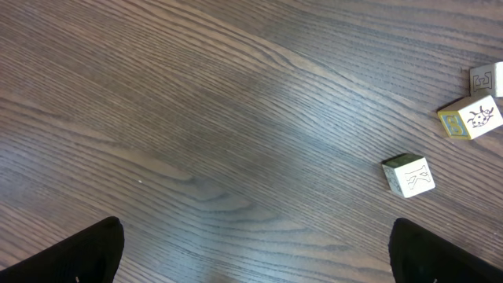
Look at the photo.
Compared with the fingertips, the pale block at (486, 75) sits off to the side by 214mm right.
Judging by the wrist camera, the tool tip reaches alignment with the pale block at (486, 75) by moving up.
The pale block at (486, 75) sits 231mm from the camera.
